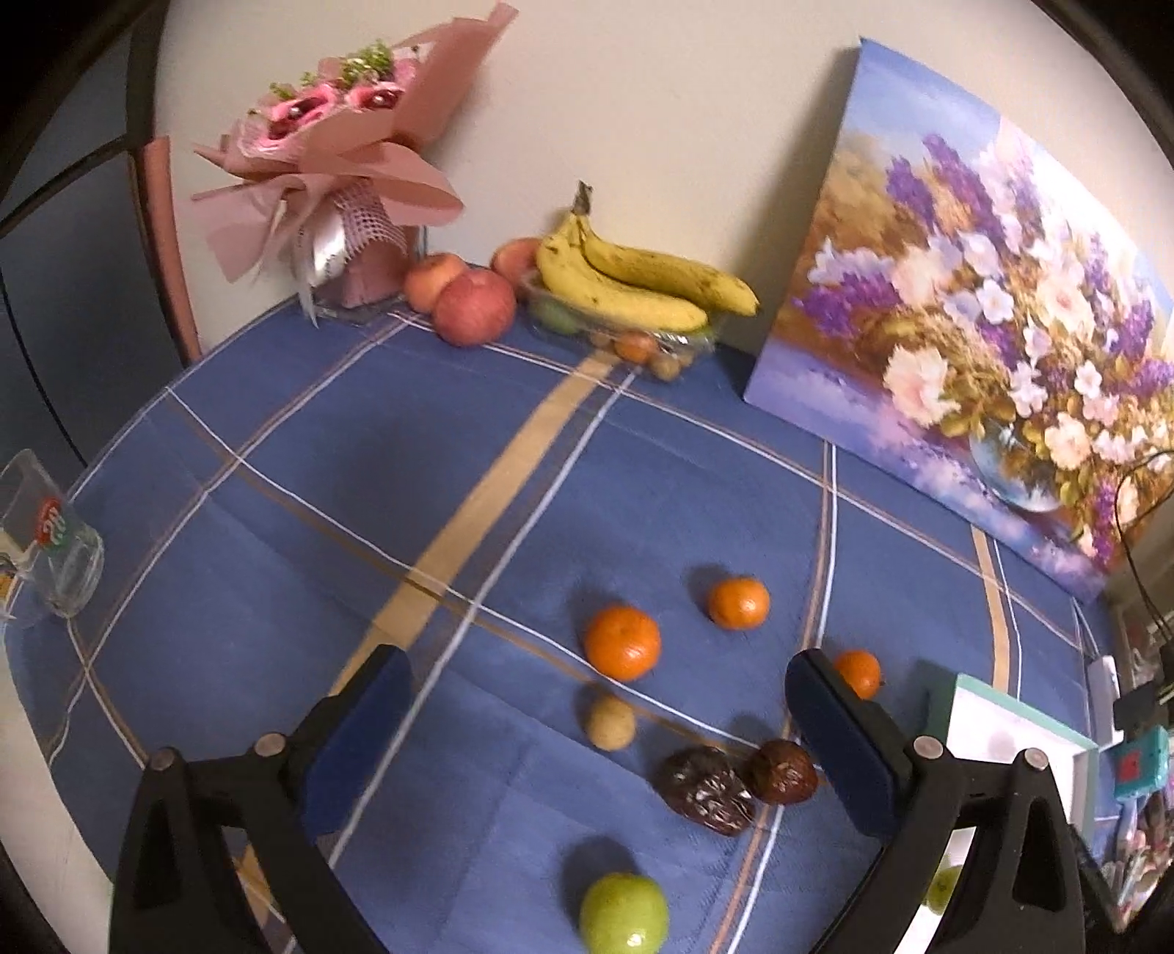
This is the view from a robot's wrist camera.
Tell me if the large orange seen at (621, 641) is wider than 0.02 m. yes
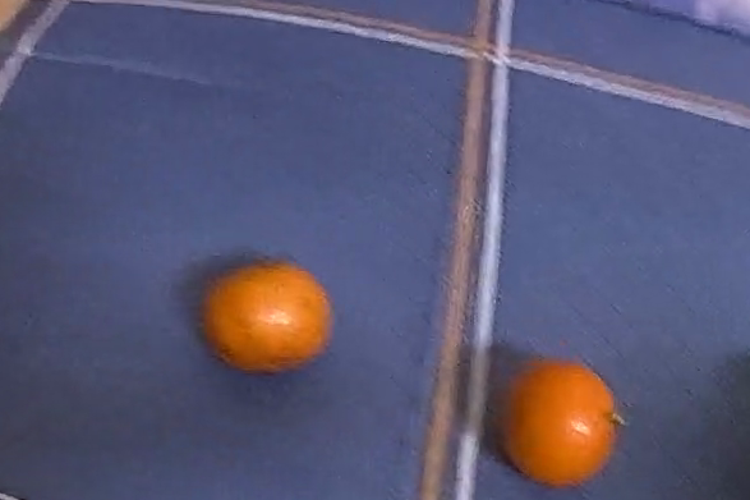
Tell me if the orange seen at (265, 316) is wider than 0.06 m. no
